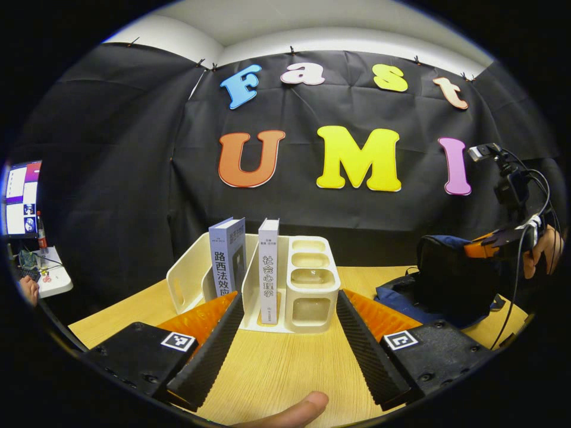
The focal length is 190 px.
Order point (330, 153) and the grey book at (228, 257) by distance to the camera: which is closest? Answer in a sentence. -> Of point (330, 153) and the grey book at (228, 257), the lower depth value goes to the grey book at (228, 257).
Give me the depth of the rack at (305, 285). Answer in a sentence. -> The rack at (305, 285) appears at a camera distance of 12.8 inches.
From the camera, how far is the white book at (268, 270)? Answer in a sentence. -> Seen from the camera, the white book at (268, 270) lies at a depth of 12.9 inches.
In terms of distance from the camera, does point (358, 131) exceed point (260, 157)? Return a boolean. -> False
